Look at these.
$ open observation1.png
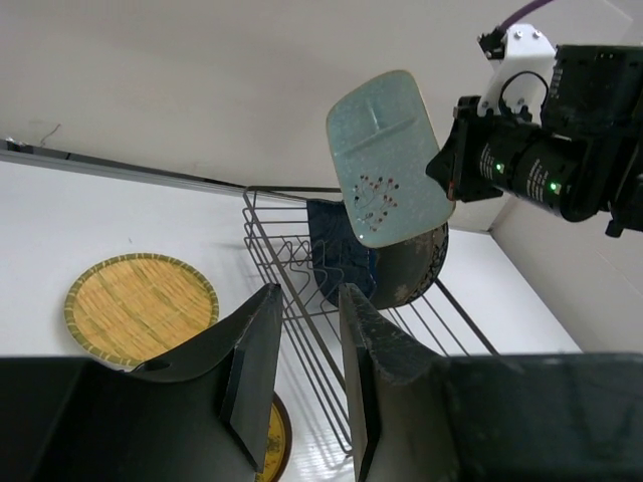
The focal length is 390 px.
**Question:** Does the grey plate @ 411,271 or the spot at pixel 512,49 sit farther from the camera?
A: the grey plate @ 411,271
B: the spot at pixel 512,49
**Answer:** A

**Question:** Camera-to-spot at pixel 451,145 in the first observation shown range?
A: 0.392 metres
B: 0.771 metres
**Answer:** A

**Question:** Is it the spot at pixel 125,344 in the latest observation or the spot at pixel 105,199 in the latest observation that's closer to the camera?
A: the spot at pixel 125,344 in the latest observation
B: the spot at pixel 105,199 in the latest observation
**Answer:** A

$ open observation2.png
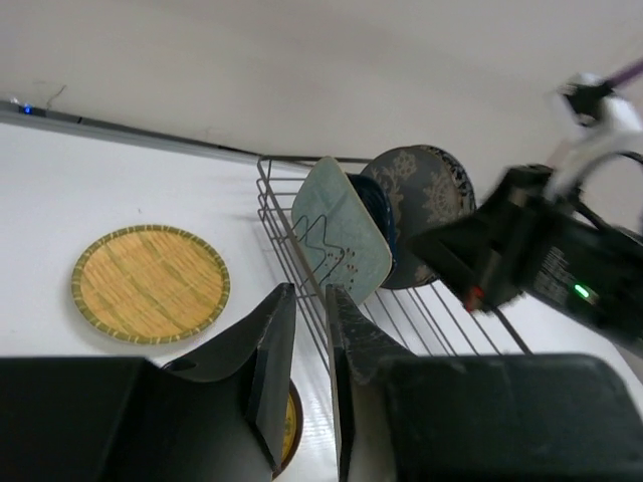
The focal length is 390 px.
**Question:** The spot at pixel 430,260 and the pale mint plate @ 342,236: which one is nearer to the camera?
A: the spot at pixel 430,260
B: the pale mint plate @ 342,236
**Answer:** A

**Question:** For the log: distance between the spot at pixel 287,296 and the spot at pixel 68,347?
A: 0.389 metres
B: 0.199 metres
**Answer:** A

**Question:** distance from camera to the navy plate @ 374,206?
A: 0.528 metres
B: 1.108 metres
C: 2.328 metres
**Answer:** A

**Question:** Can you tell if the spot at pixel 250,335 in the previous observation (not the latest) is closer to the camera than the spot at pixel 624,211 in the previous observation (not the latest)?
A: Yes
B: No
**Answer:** A

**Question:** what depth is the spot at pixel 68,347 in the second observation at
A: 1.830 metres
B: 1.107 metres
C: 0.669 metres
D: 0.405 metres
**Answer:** D

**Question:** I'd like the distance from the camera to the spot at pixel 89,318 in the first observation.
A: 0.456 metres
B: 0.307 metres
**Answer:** A

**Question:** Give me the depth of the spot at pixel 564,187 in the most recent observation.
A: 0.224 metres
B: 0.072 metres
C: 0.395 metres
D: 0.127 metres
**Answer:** A

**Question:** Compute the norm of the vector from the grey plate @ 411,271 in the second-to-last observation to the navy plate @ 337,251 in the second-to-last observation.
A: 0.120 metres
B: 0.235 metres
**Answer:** A

